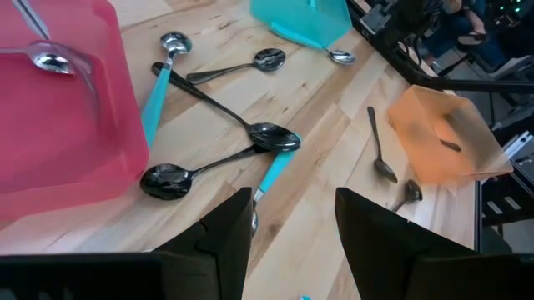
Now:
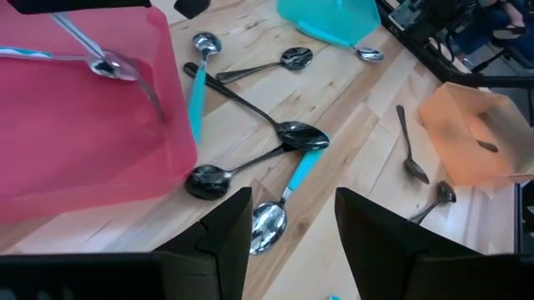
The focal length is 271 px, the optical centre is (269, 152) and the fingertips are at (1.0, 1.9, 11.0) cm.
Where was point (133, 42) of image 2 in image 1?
[85, 37]
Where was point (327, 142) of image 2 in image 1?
[298, 143]
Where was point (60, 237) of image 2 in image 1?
[20, 242]
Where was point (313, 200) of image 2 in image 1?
[284, 201]
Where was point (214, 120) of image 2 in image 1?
[184, 121]
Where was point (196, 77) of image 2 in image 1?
[159, 75]
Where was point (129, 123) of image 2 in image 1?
[78, 122]
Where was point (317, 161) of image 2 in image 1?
[289, 162]
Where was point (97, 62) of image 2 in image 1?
[40, 56]
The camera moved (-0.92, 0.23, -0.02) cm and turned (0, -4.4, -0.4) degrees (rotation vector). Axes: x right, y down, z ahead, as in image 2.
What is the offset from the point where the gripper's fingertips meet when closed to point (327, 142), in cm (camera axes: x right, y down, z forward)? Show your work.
Same point in image 1: (298, 143)
Lens distortion: small
Without the rotation = (298, 143) rotated by (0, 4.4, 0.4) degrees = (319, 143)
Disparity in x = 319 - 327 = -8 px, too small to triangulate
Estimated depth ≈ 34.2 cm
Right of the camera = (x - centre x) × depth / focal length = (327 - 269) × 34.2 / 271 = 7.3 cm
Down from the camera = (y - centre y) × depth / focal length = (142 - 152) × 34.2 / 271 = -1.3 cm
Offset = (right, down, depth) - fingertips = (7.3, -1.3, 34.2) - (1.0, 1.9, 11.0) = (6.3, -3.2, 23.2) cm
Between the fingers? no
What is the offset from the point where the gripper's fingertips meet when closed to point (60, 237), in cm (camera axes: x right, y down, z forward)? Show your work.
Same point in image 1: (20, 242)
Lens distortion: small
Without the rotation = (20, 242) rotated by (0, 4.4, 0.4) degrees = (55, 235)
Disparity in x = 55 - 60 = -5 px, too small to triangulate
Estimated depth ≈ 20.8 cm
Right of the camera ≈ -16.3 cm
Down from the camera ≈ 6.7 cm
Offset = (right, down, depth) - fingertips = (-16.3, 6.7, 20.8) - (1.0, 1.9, 11.0) = (-17.3, 4.8, 9.8) cm
Between the fingers? no
